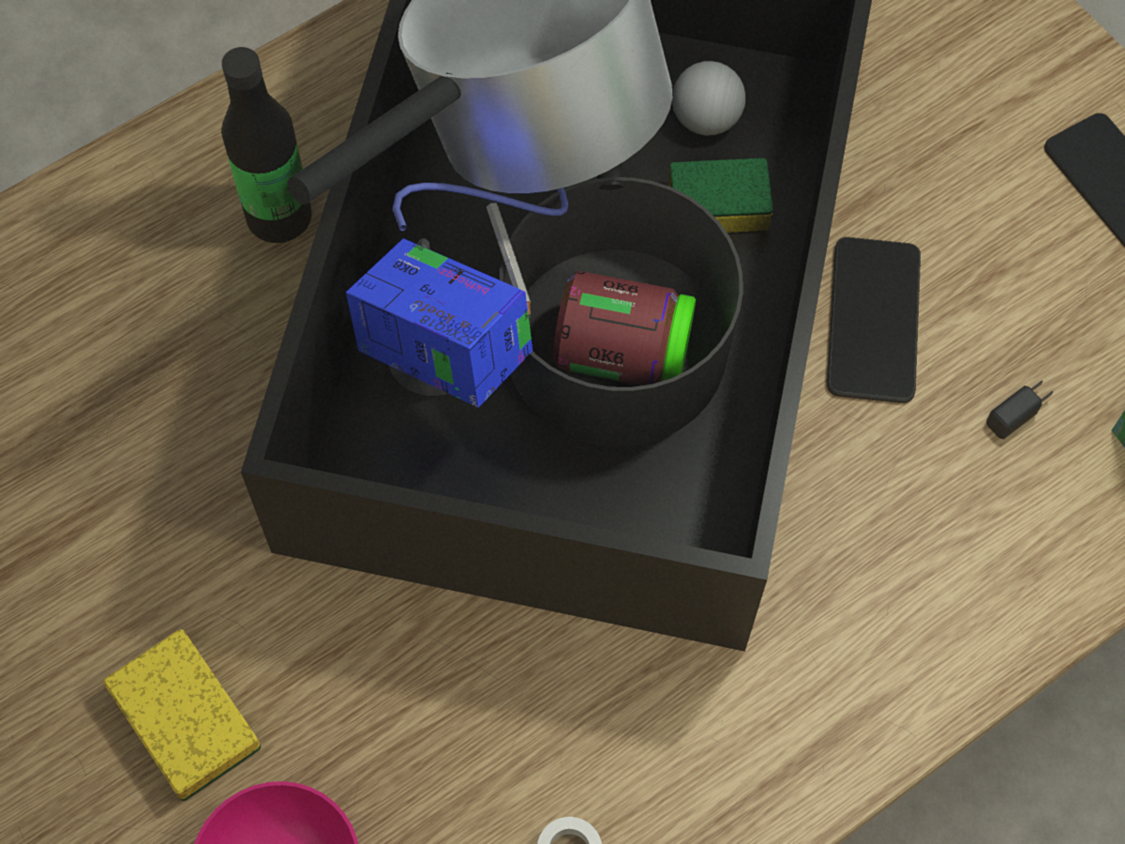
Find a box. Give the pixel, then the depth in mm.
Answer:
[441, 322], 1426 mm

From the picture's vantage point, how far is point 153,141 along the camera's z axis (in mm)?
1719

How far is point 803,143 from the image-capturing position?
1.719 metres

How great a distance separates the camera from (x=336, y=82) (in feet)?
5.733

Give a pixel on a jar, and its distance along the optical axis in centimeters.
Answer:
(622, 329), 154.0 centimeters

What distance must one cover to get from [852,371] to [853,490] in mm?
109

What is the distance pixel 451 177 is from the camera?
1.701 metres

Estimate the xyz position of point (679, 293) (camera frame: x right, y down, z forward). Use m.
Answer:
(0.103, -0.114, 1.648)

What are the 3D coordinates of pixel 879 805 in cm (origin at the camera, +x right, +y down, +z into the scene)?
(24.9, 30.1, 146.4)

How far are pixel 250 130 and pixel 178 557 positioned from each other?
35.8 cm

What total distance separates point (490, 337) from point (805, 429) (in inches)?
12.78

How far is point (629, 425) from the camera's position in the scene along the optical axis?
60.94 inches

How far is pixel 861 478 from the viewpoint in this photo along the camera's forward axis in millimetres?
1581

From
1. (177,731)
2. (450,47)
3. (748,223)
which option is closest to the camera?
(177,731)

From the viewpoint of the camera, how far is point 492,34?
1582 millimetres

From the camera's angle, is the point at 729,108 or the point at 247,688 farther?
the point at 729,108

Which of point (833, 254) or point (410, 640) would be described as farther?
point (833, 254)

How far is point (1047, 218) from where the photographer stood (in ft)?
5.546

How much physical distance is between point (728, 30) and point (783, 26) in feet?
0.175
